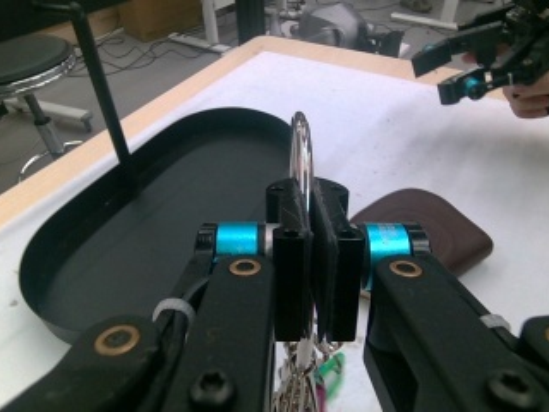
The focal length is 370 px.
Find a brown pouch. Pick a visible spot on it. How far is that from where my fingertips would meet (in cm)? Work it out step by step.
Where the fingertips would meet: pixel (303, 230), depth ≈ 11.4 cm
Brown pouch: pixel (462, 244), depth ≈ 28.4 cm
Ahead = object depth - fingertip depth = 28.4 - 11.4 = 17.0 cm
Right of the fingertips ≈ 13.7 cm
Down from the fingertips ≈ 2.2 cm
Straight-line distance = √(ahead² + right² + down²) = √(17.0² + 13.7² + 2.2²) = 21.9 cm
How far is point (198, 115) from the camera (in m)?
0.432
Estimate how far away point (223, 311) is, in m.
0.062
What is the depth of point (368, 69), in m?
0.591
